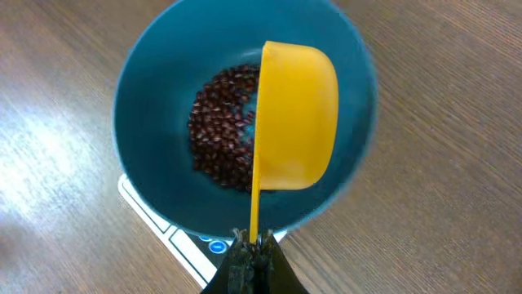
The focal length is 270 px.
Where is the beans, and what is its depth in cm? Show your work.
Position in the image: (217, 130)
Edges: (217, 184), (225, 68)
Size in the image = √((225 − 217)² + (184 − 68)²) = 116 px
True size ≈ 10.1 cm
Depth = focal length × true size ÷ size in the image = 270 × 10.1 ÷ 116 = 23.5 cm
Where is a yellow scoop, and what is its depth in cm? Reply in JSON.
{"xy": [298, 114], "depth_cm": 9.9}
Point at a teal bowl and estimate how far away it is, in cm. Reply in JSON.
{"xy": [143, 90], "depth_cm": 19.7}
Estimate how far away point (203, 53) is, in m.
0.22
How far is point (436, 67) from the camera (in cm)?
24.5
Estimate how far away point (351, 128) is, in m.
0.17
